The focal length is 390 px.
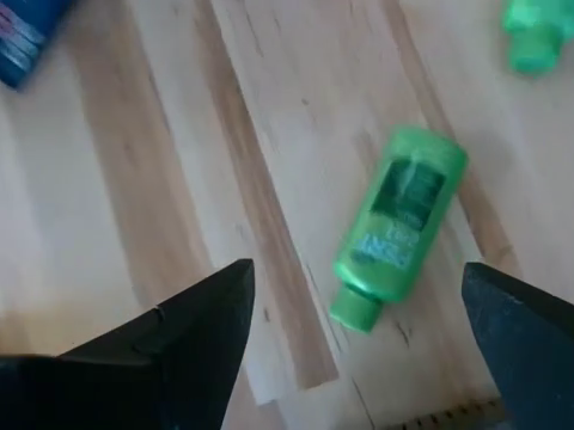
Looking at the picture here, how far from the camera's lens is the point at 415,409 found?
7.18 inches

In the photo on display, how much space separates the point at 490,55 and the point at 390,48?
0.055m

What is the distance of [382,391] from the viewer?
0.186 metres

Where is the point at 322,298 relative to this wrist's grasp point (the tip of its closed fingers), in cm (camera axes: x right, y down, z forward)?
(-0.3, 2.2, 8.9)

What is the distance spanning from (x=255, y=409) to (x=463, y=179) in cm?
15.8

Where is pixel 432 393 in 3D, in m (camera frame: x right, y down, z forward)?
(0.071, 0.088, 0.182)

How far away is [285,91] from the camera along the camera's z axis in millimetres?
215

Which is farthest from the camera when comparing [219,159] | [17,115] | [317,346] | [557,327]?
[17,115]

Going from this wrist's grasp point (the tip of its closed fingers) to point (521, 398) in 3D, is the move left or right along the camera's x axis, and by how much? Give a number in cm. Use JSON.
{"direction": "right", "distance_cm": 2.8}

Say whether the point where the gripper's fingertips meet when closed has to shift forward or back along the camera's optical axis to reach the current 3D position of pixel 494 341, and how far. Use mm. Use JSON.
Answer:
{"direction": "back", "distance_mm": 23}

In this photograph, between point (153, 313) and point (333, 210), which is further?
point (333, 210)

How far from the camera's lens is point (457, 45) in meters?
0.204

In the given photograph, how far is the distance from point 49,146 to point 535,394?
9.99 inches

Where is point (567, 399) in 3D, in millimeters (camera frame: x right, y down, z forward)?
(49, 32, 62)

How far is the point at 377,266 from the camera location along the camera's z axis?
0.172 metres

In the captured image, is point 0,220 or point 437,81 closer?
point 437,81

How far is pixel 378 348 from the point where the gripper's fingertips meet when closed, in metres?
0.097

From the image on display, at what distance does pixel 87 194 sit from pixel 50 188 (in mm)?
22

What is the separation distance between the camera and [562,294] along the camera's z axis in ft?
0.586

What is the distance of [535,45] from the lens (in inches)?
6.97

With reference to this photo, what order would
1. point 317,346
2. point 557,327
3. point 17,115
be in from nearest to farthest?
point 557,327 < point 317,346 < point 17,115

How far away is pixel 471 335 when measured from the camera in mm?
183

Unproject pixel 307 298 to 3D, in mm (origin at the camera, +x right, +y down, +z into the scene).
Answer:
(11, 43, 198)

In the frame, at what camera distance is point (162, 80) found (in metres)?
0.227

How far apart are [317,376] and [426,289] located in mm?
70
